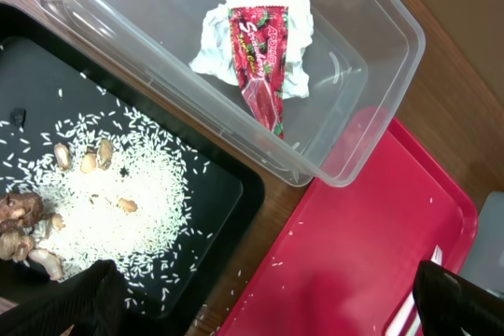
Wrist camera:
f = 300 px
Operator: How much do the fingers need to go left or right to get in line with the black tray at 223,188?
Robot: Estimate: 1.9 inches left.
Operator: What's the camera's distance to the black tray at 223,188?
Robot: Looks like 12.7 inches.
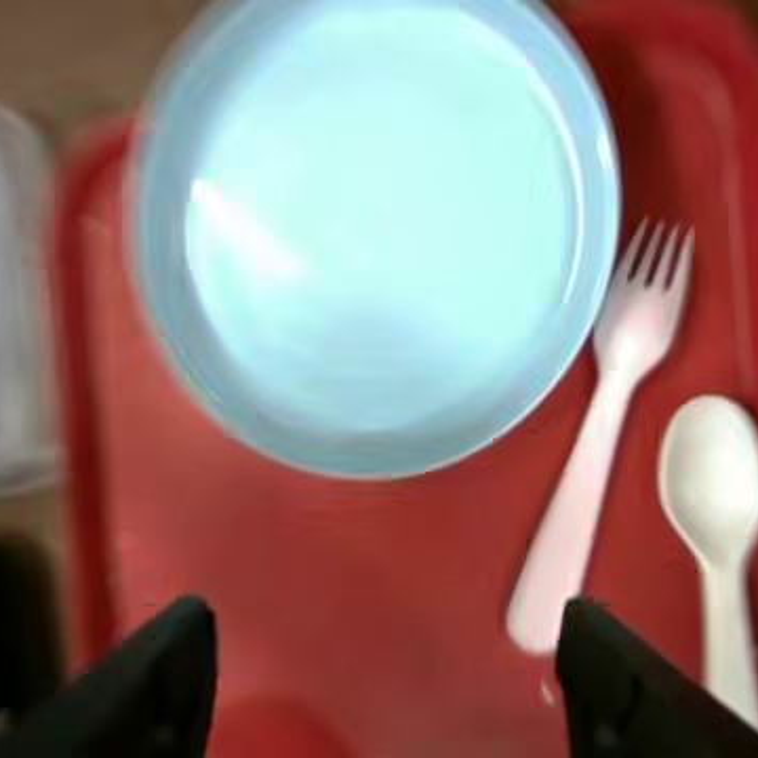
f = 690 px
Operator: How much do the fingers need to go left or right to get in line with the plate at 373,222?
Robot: Estimate: 0.2 inches left.
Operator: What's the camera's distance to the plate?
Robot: Looks like 10.4 inches.
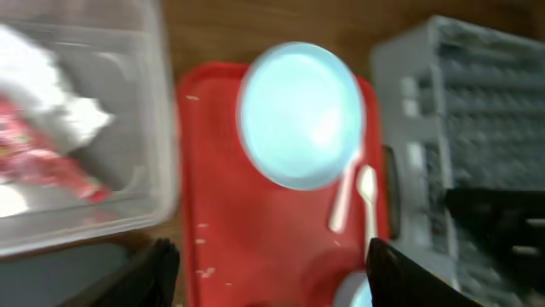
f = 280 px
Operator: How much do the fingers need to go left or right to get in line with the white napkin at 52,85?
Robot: Estimate: 7.6 inches left.
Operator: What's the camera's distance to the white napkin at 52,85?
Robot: Looks like 9.4 inches.
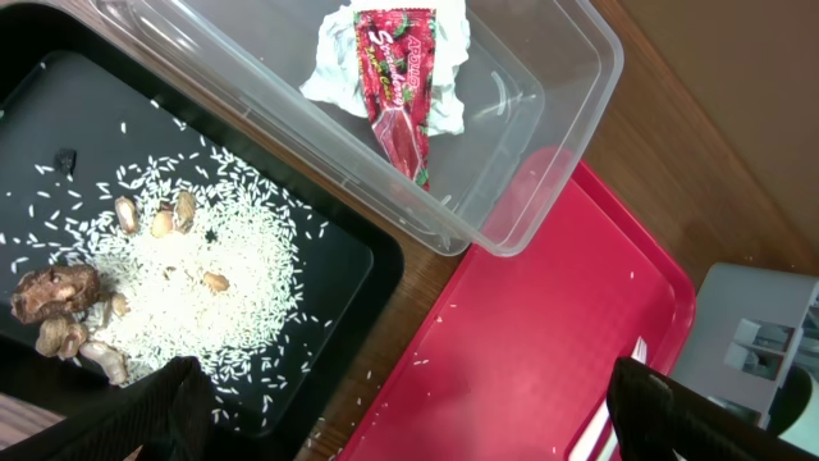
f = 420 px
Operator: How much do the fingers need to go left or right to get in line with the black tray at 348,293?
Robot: Estimate: 1.9 inches left.
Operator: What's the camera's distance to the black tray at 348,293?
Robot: Looks like 12.8 inches.
